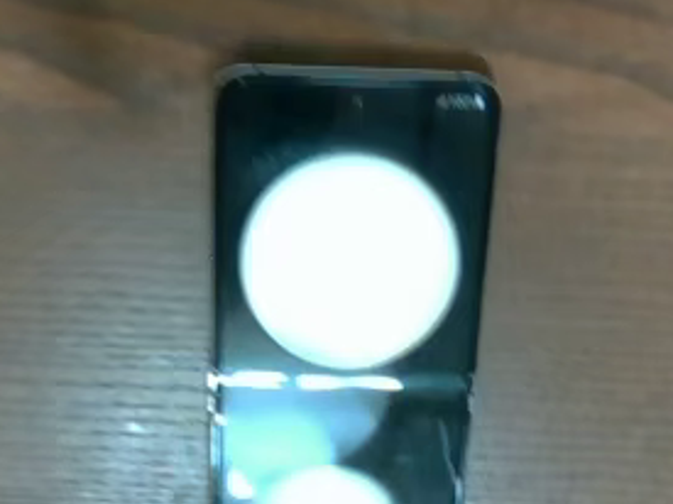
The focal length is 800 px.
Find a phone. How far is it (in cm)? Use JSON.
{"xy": [353, 145], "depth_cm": 19.4}
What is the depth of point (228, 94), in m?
0.191
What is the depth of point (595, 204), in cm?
20.9
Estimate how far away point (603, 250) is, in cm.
21.2
